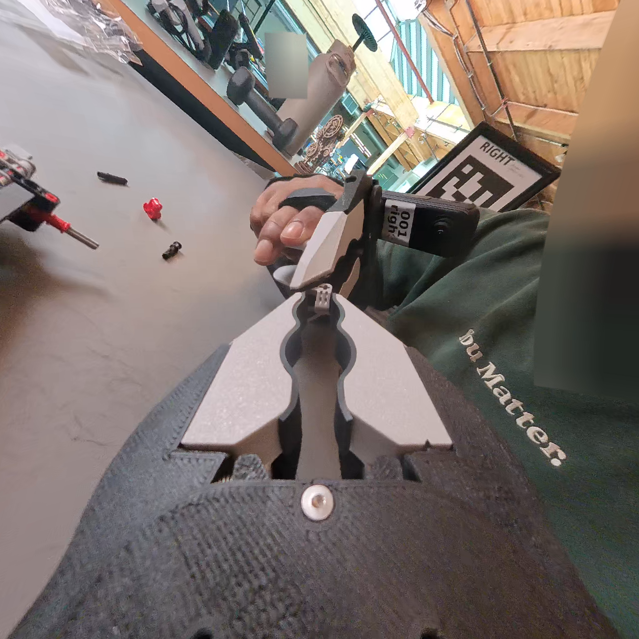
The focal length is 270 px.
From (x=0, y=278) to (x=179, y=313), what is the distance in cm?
8.7

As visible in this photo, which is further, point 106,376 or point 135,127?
point 135,127

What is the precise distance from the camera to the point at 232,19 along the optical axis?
631mm

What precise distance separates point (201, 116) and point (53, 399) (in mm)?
606

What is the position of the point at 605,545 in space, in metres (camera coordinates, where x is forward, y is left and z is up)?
(0.160, -0.171, -0.135)

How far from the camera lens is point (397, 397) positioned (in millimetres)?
76

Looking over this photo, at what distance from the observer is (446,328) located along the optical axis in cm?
29.0

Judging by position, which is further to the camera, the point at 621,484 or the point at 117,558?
the point at 621,484

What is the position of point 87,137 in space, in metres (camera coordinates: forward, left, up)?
(0.251, 0.218, 0.170)

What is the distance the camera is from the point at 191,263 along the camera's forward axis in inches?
9.63

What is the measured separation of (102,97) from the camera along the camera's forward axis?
1.042 ft

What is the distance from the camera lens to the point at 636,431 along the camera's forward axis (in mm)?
177

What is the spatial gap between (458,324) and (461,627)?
281mm

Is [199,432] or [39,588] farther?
[39,588]

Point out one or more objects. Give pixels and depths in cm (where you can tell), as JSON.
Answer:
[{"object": "dumbbell", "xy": [263, 107]}, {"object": "small grey lego connector", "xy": [322, 298], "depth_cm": 14.6}]

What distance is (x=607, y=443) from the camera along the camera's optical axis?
0.18m

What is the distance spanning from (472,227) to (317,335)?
0.20 m

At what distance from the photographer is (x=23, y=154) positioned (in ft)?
0.50
